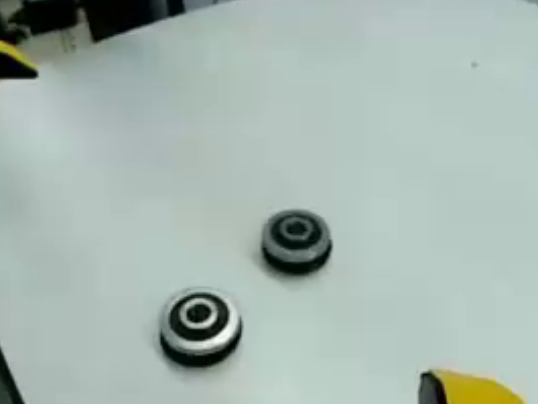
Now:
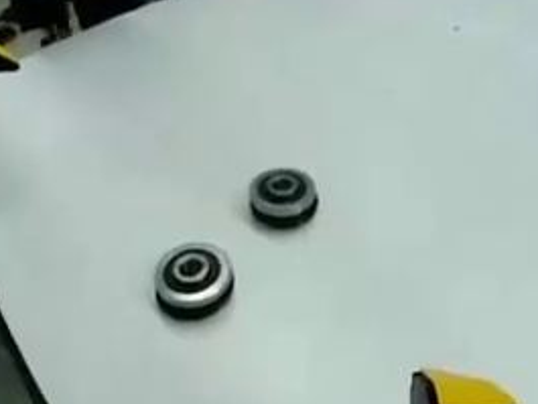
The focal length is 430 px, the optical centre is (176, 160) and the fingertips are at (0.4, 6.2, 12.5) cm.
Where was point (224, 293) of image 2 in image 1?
[232, 341]
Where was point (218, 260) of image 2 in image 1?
[226, 306]
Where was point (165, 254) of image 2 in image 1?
[172, 297]
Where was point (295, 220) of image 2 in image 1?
[308, 266]
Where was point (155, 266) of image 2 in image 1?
[161, 309]
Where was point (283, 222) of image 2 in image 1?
[295, 267]
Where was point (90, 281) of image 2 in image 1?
[91, 315]
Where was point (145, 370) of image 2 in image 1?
out of view
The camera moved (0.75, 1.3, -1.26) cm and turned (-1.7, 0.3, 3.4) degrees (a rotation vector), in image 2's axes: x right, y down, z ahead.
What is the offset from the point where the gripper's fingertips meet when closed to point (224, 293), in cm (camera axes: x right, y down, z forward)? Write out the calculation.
Same point in image 1: (232, 341)
Lens distortion: too large to triangulate
Estimated depth ≈ 21.9 cm
Right of the camera ≈ 2.5 cm
Down from the camera ≈ 7.1 cm
From the fingertips = (right, down, depth) - fingertips = (2.5, 7.1, 21.9) - (0.4, 6.2, 12.5) = (2.1, 0.9, 9.4) cm
Between the fingers? no
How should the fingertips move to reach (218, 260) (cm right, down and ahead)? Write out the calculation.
Same point in image 1: (226, 306)
Lens distortion: too large to triangulate
Estimated depth ≈ 22.8 cm
Right of the camera = (x - centre x) · depth / focal length = (218 - 176) · 22.8 / 430 = 2.2 cm
Down from the camera = (y - centre y) · depth / focal length = (260 - 160) · 22.8 / 430 = 5.3 cm
From the fingertips = (right, down, depth) - fingertips = (2.2, 5.3, 22.8) - (0.4, 6.2, 12.5) = (1.8, -0.9, 10.3) cm
Between the fingers? no
